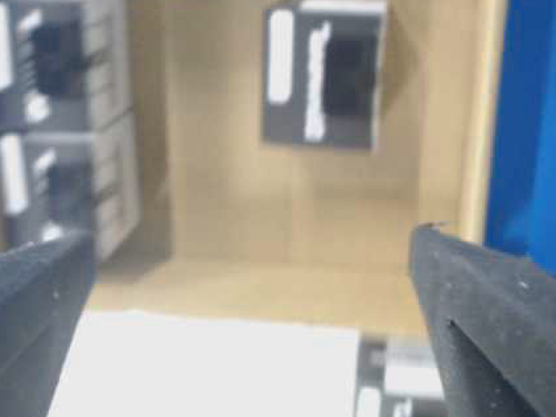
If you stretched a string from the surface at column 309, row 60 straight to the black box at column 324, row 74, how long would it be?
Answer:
0.008 meters
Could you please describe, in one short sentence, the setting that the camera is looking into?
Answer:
The camera is looking down into an open tan container that looks like a cardboard box.
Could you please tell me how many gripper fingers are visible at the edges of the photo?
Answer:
Two fingers
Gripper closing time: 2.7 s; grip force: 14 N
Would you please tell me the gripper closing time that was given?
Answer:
2.7 s
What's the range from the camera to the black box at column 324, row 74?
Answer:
0.351 meters
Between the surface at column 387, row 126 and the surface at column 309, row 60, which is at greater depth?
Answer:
The surface at column 387, row 126
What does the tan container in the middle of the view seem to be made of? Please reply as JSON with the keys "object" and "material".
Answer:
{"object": "tan container", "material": "cardboard"}
